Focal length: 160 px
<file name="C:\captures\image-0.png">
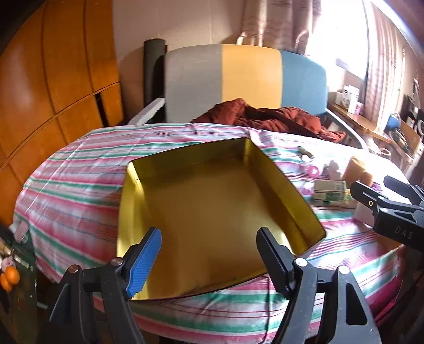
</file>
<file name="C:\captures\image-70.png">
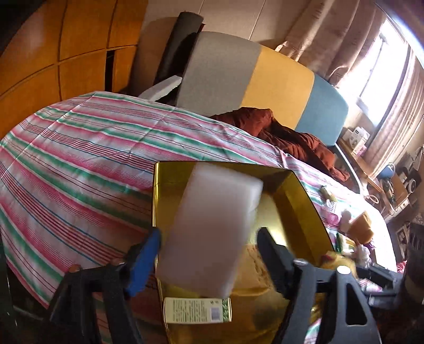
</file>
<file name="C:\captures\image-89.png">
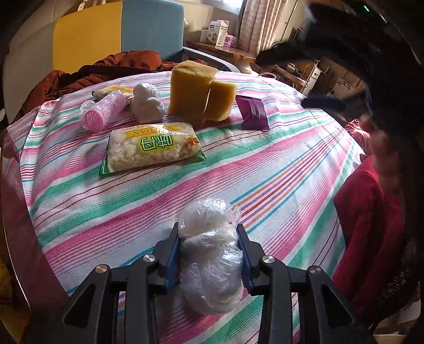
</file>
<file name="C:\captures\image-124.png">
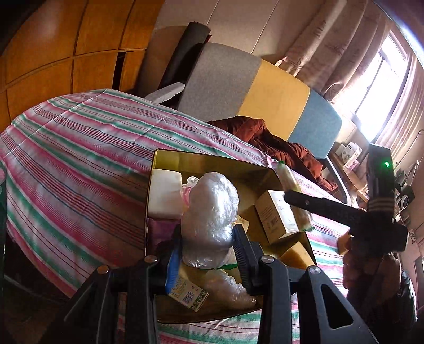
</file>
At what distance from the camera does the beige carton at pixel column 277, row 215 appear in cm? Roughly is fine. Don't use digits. Twenty-seven centimetres.
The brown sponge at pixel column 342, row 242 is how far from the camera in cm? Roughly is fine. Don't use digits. Thirty-six centimetres.
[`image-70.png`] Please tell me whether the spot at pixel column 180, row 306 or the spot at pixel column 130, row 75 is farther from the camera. The spot at pixel column 130, row 75.
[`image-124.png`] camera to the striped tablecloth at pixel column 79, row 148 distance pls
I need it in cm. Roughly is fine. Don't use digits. Twenty-eight centimetres.
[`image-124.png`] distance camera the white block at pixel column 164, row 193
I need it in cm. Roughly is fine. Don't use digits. Twenty-six centimetres.
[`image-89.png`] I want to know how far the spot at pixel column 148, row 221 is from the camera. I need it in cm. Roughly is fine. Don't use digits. Twelve centimetres.
